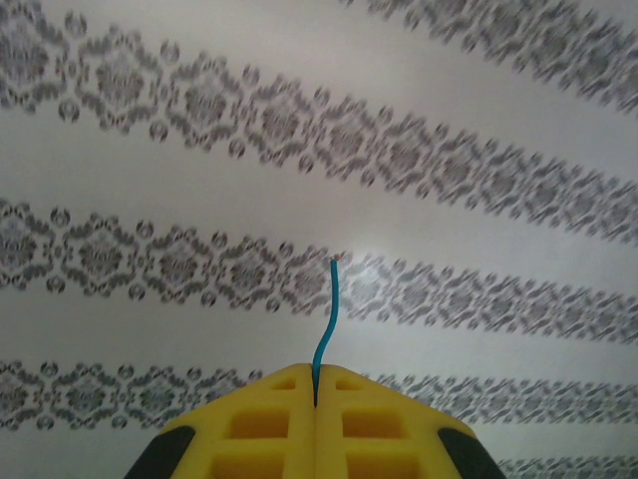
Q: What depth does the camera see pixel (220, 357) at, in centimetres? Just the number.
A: 37.1
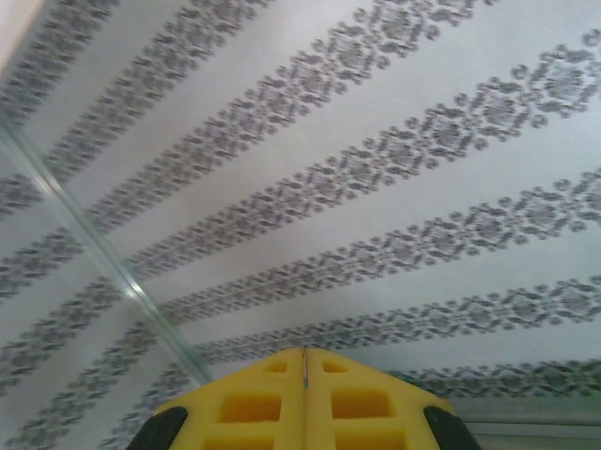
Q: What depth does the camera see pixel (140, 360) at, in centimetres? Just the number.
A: 84.3
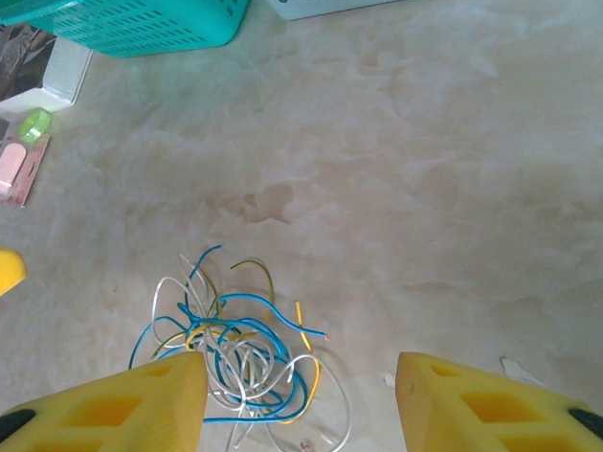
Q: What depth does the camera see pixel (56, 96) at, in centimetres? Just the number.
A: 42.9
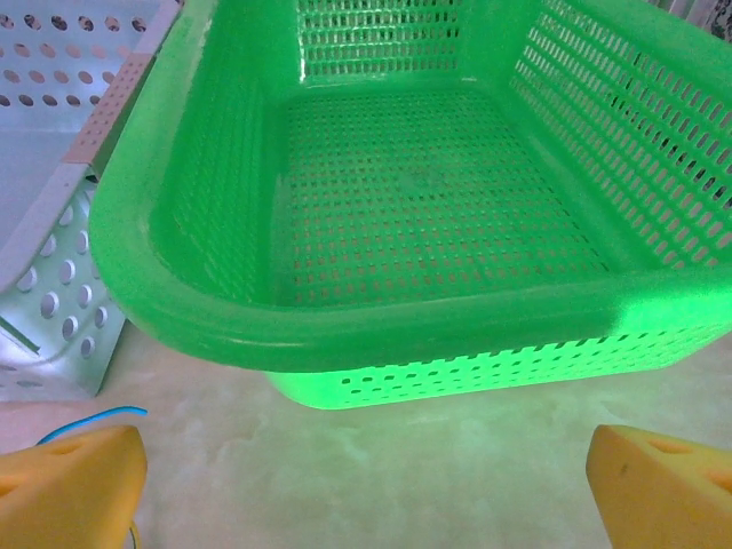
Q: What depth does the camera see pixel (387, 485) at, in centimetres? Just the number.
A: 16.7
